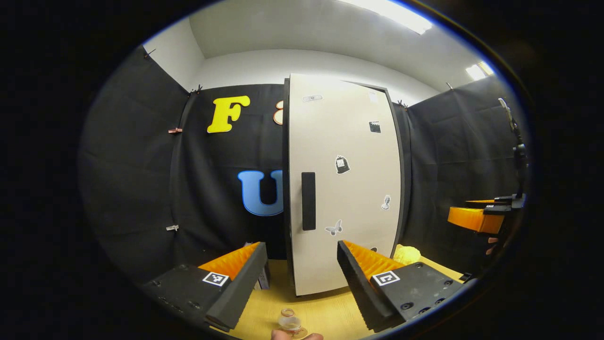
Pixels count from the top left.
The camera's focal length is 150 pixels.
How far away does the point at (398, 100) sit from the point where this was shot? 1.072 m
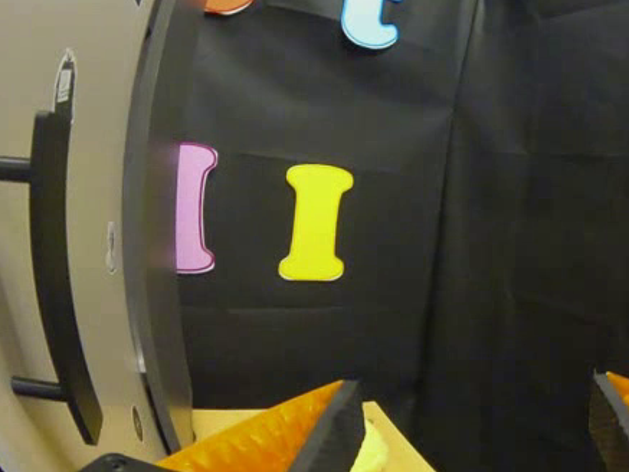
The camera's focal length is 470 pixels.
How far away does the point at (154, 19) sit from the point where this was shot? 0.399 m
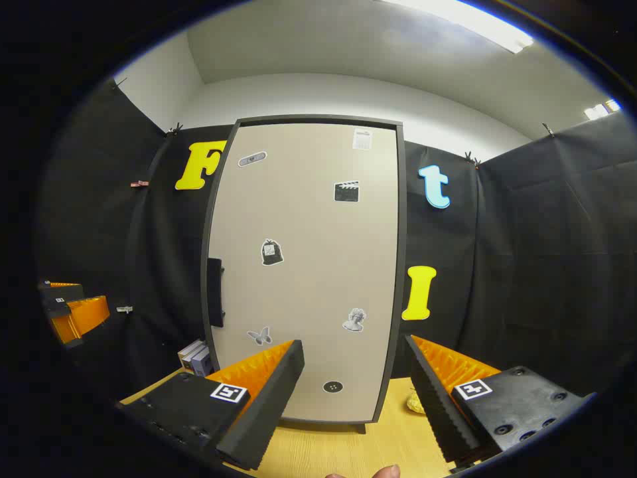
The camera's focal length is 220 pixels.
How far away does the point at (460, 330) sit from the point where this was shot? 0.880 m
